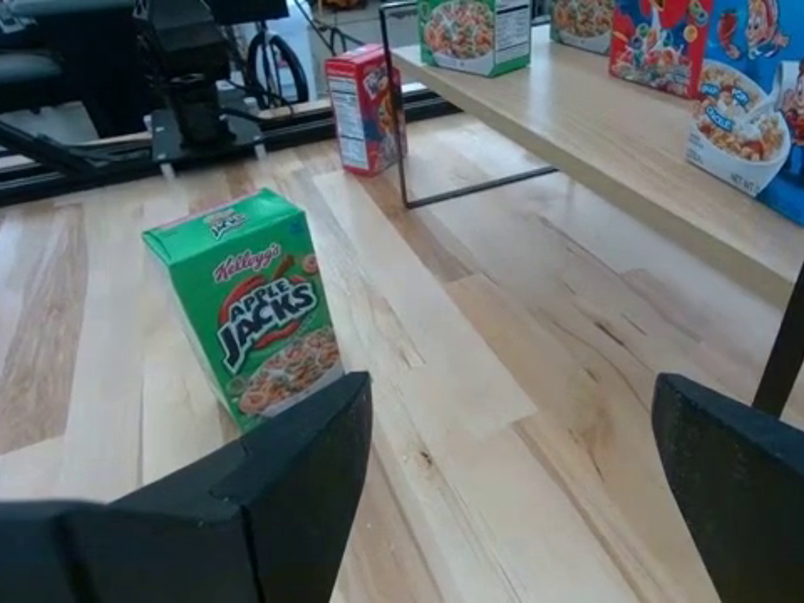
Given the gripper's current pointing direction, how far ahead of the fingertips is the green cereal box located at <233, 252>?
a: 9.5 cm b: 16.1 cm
b
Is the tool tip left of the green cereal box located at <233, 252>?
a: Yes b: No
b
